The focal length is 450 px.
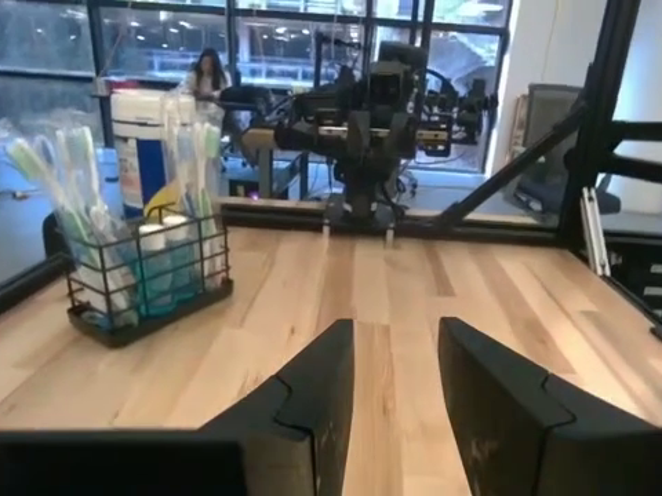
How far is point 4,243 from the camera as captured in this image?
2663 mm

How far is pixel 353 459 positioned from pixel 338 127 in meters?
0.43

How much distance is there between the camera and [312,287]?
22.11 inches

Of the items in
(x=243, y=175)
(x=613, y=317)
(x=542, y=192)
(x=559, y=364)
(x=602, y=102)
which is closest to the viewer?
(x=559, y=364)

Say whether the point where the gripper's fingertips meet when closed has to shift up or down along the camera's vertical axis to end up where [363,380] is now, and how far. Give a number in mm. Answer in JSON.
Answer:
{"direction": "down", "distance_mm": 98}

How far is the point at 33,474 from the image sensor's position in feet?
0.12

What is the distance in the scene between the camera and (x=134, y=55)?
13.968 feet

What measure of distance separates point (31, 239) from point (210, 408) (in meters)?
2.92

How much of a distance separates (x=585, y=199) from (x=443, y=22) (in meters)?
3.59

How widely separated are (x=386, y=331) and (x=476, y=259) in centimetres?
26.7

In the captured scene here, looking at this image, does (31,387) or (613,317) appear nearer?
(31,387)

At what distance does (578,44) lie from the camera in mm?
3668

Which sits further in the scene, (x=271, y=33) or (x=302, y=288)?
(x=271, y=33)

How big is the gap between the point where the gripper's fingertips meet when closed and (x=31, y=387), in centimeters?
38.1

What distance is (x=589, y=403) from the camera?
2.46 inches

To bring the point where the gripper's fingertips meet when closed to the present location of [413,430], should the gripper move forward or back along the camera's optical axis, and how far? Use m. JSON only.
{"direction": "forward", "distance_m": 0.230}

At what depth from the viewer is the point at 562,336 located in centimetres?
46.9

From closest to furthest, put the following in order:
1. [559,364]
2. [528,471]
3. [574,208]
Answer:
[528,471] → [559,364] → [574,208]

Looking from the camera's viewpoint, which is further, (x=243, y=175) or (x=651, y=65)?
(x=651, y=65)

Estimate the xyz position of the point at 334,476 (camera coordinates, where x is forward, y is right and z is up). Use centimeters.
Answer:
(7.4, 0.1, -3.8)

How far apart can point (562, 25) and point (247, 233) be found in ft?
13.18

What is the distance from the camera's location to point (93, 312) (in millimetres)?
439

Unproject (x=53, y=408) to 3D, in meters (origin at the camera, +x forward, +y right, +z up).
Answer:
(0.351, -0.212, -0.123)

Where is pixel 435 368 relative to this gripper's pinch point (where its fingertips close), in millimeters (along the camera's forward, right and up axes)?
(304, 81, -93)

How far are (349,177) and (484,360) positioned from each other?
2.173 ft

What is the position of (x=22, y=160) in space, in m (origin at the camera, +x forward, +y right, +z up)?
(0.365, -0.241, 0.069)

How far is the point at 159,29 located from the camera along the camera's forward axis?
4.17m
